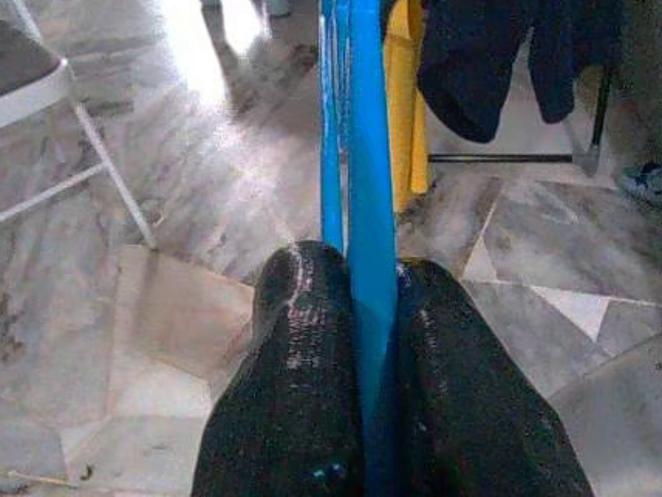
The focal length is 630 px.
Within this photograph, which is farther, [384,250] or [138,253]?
[138,253]

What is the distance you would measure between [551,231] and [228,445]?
4.156 ft

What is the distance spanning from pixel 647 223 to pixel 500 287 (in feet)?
1.15

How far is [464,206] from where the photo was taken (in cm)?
131.2

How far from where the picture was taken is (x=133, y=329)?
1.09 m

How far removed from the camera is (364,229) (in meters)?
0.09

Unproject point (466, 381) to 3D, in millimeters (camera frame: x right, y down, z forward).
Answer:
(14, 14, 67)

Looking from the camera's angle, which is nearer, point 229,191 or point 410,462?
point 410,462

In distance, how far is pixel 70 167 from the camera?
1426 millimetres

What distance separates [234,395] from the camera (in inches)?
2.59

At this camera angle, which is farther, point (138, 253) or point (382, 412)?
point (138, 253)

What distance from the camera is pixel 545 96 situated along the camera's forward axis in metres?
0.96

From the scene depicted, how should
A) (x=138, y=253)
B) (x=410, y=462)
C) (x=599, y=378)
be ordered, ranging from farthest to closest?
(x=138, y=253)
(x=599, y=378)
(x=410, y=462)

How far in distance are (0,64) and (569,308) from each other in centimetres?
103.4

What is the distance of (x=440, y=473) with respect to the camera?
0.06 metres

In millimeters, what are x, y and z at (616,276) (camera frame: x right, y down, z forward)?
(521, 52, 1153)

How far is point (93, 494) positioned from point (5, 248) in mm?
593

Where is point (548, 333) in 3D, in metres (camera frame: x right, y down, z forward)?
(0.369, 0.146, 1.071)

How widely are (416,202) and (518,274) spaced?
27.3cm

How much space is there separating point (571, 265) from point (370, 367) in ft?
3.90

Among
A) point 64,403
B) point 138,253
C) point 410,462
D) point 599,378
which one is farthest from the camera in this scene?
point 138,253

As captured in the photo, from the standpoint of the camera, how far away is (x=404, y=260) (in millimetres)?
87

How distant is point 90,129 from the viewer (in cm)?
115.8
